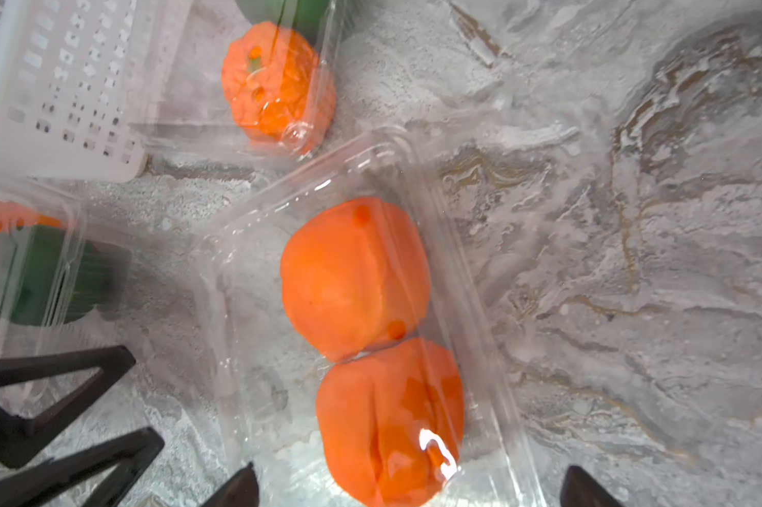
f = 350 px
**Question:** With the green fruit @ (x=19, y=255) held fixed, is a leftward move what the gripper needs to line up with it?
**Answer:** Yes

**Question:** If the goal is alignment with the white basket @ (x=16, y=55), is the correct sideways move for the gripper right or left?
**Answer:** left

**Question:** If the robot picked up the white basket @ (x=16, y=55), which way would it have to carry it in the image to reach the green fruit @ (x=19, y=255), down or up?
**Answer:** down

